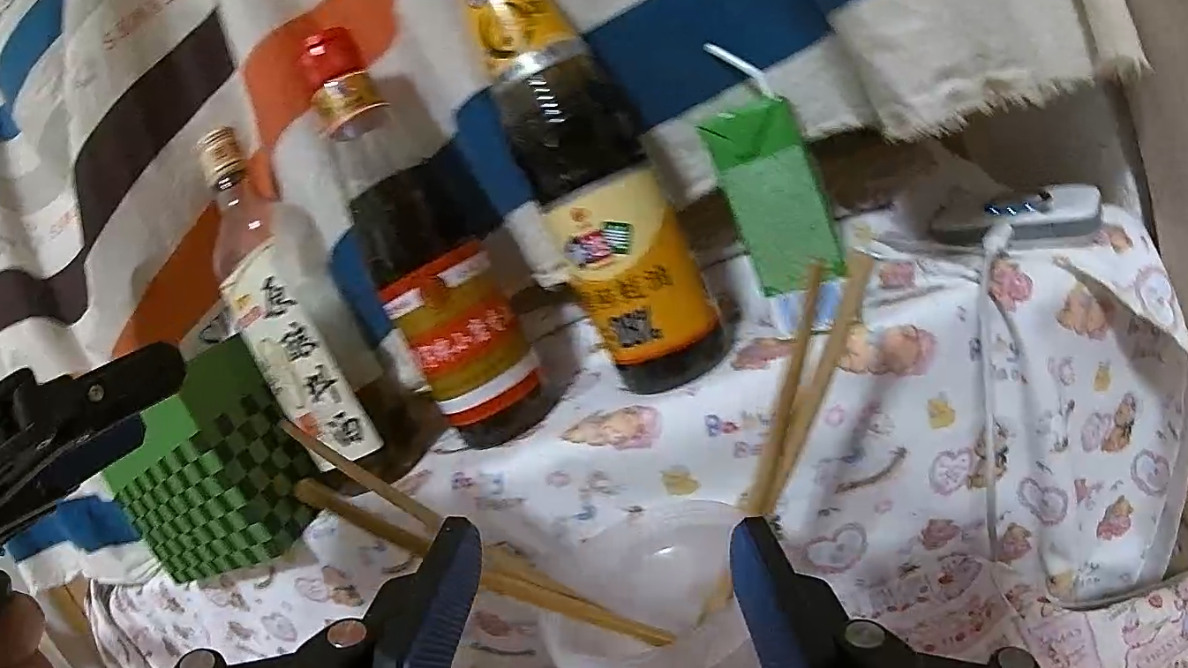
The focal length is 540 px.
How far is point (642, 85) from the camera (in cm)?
25.1
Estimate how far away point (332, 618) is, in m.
0.327
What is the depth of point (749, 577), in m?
0.102
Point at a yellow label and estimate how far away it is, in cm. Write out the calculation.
Pixel: (638, 280)
Endpoints: (595, 184), (669, 352)
Size in the image = sqrt((669 - 595)**2 + (352 - 184)**2) = 184 px
Real size ~ 8.1 cm
Depth = focal length * real size / size in the image = 540 * 8.1 / 184 = 23.8 cm
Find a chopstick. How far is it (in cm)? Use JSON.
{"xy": [309, 491], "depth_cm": 18.7}
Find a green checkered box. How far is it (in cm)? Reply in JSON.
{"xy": [206, 487], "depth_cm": 26.4}
